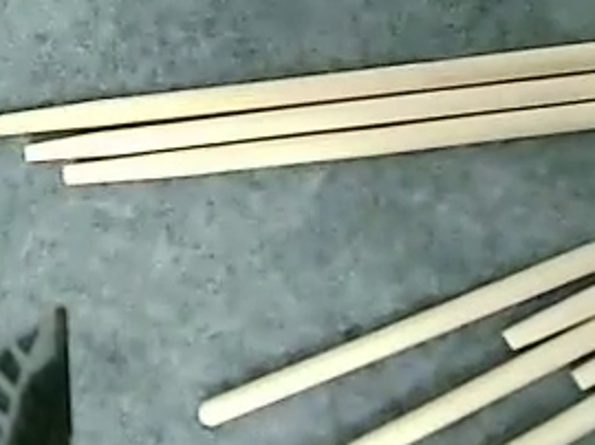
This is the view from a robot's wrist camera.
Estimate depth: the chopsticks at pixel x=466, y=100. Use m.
Depth: 0.194 meters.
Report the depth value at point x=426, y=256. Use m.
0.203 meters, roughly.
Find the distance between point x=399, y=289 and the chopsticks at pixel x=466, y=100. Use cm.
4.0 centimeters
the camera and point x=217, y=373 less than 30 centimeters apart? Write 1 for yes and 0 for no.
1
